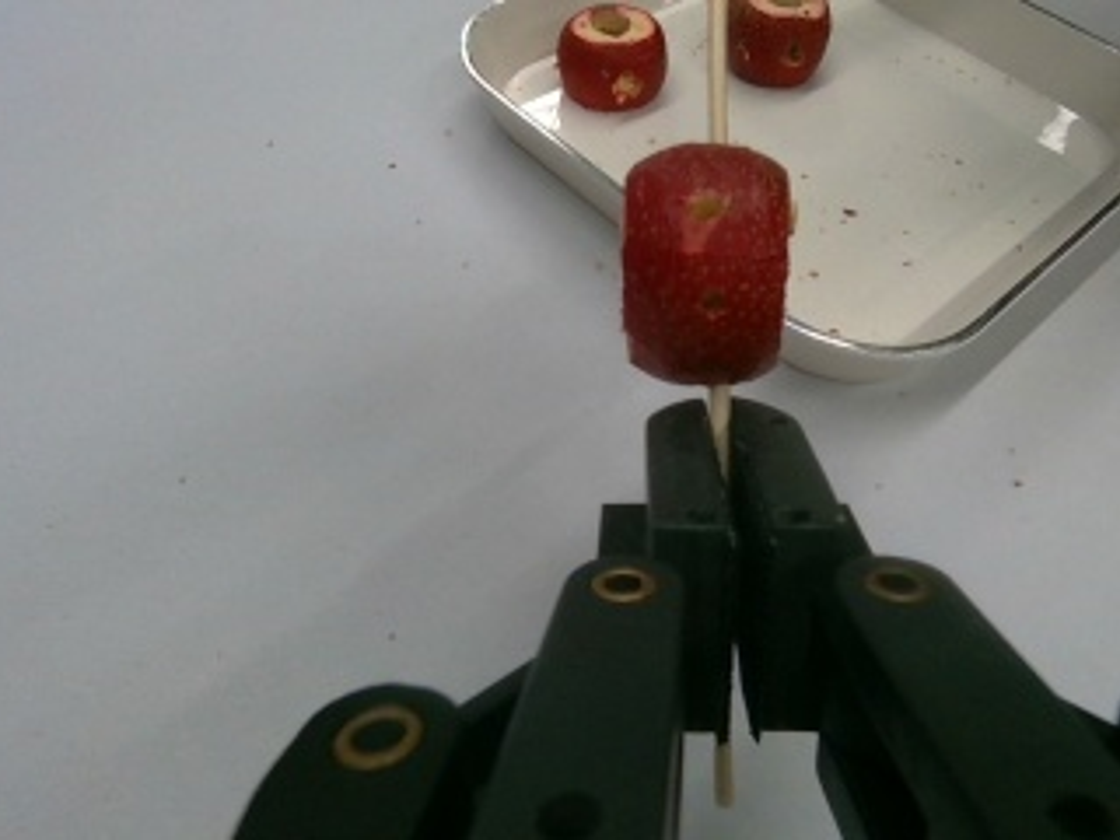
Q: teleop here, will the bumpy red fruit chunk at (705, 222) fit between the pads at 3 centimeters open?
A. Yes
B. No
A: A
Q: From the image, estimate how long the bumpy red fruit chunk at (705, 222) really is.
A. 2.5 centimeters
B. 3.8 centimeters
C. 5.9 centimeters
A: A
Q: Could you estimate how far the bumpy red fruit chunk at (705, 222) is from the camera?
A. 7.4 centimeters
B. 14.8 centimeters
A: A
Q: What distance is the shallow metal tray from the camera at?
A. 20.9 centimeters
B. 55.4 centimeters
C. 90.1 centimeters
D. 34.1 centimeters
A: A
